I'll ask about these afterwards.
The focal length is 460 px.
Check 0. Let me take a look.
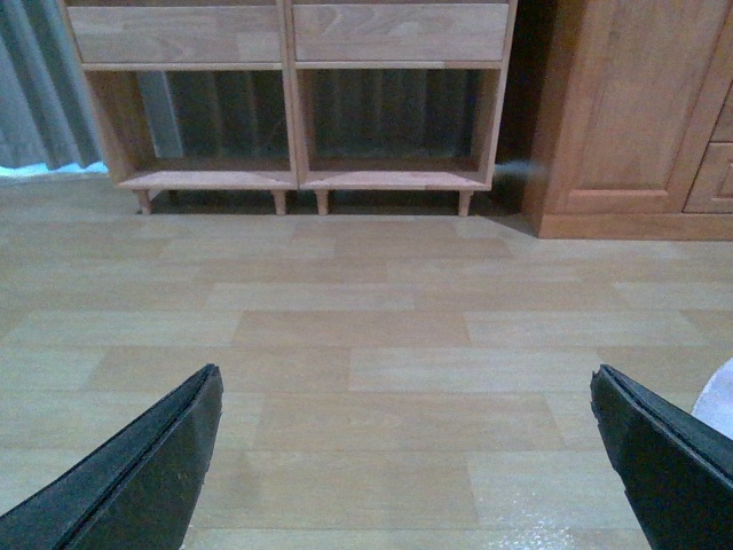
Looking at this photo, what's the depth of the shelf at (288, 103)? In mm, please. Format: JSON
{"value_mm": 1280}

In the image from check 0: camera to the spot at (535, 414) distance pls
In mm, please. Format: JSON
{"value_mm": 773}

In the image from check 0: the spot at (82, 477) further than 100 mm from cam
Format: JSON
{"value": false}

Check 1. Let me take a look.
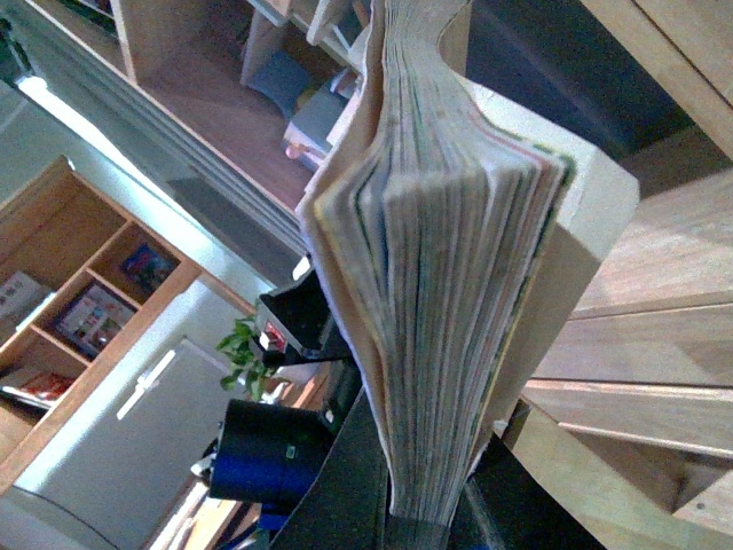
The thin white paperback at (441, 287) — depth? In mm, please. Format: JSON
{"value_mm": 61}

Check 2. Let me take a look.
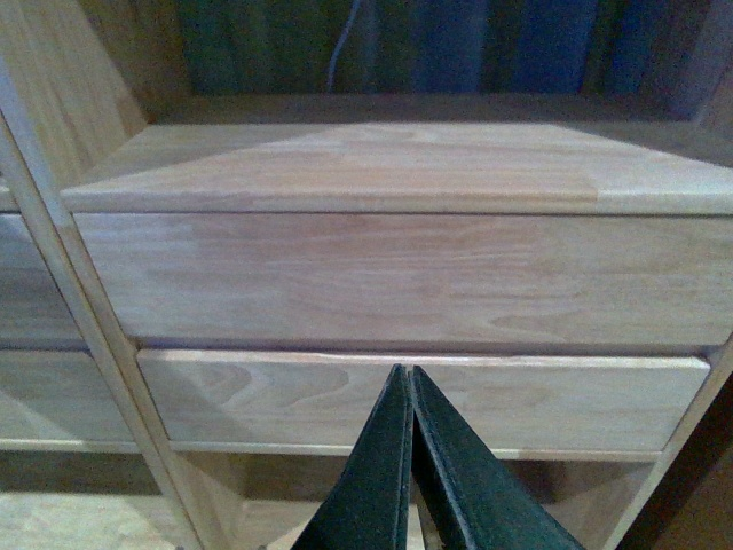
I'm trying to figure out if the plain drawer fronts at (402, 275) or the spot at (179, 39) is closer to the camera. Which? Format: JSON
{"value": "plain drawer fronts at (402, 275)"}

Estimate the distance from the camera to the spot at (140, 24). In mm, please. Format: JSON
{"value_mm": 460}

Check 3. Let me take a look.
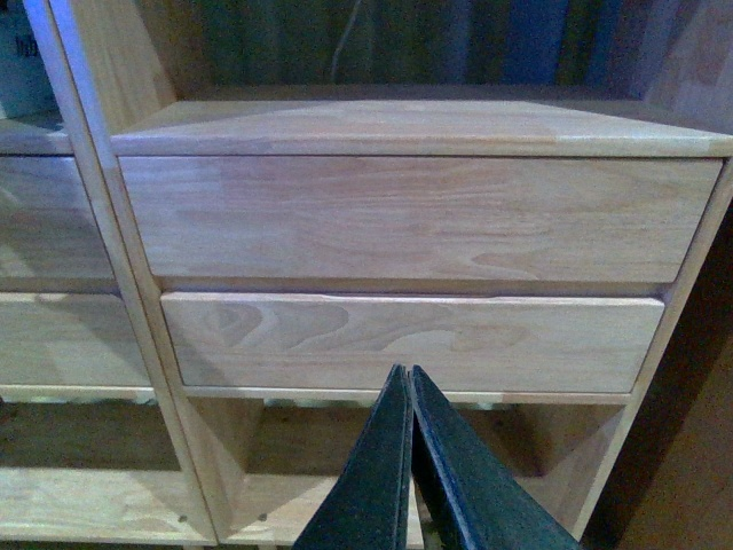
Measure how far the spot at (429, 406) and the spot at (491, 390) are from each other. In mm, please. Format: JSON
{"value_mm": 512}

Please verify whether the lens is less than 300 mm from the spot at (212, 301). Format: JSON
{"value": false}

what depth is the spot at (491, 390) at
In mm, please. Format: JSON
{"value_mm": 562}

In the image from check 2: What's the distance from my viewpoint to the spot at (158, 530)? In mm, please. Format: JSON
{"value_mm": 816}

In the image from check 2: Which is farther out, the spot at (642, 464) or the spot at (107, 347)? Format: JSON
{"value": "spot at (642, 464)"}

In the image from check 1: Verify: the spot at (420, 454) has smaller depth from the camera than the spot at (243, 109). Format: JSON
{"value": true}

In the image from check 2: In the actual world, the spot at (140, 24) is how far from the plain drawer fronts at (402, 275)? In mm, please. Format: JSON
{"value_mm": 375}

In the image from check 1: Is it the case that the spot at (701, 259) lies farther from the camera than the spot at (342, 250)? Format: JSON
{"value": true}

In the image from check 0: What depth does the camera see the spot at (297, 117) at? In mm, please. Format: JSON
{"value_mm": 1296}

